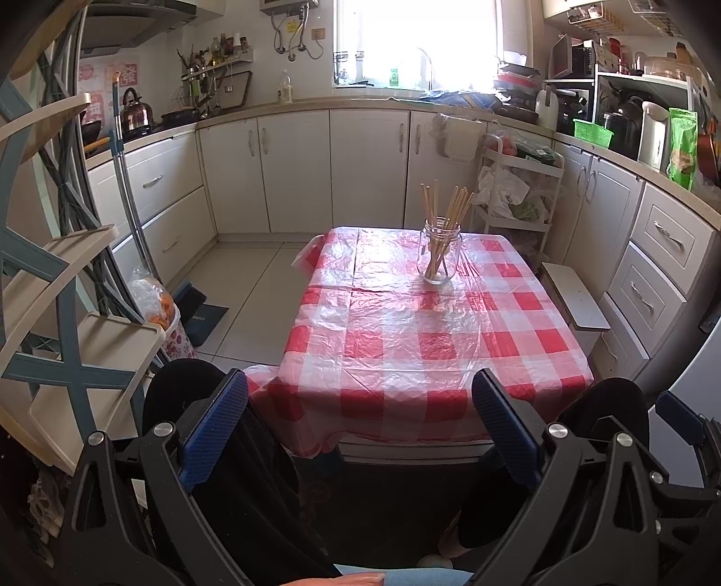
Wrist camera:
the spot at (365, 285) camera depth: 53 cm.
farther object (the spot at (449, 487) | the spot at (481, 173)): The spot at (481, 173).
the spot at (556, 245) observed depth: 106 cm.
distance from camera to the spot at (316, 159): 122 cm.
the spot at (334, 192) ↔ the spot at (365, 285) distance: 95 cm.
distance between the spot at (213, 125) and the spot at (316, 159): 61 cm.
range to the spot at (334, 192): 133 cm.
